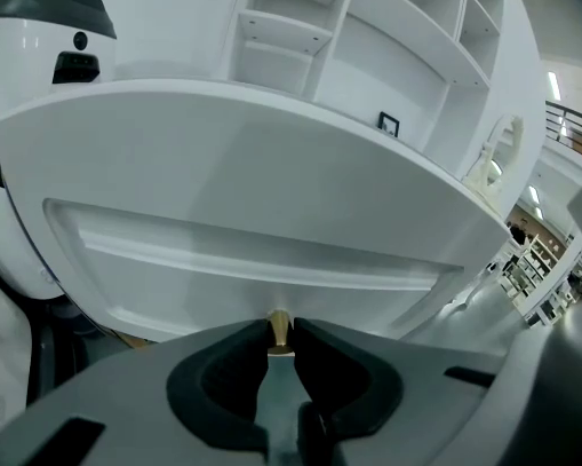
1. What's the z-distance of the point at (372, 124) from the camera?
71.0 centimeters.
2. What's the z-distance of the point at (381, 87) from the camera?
61.1 centimeters.
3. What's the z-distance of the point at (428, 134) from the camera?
75.6 centimeters.
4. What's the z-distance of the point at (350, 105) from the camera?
65.6 centimeters.
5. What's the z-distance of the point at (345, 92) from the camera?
61.9 centimeters.
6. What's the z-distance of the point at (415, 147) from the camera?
79.6 centimeters.
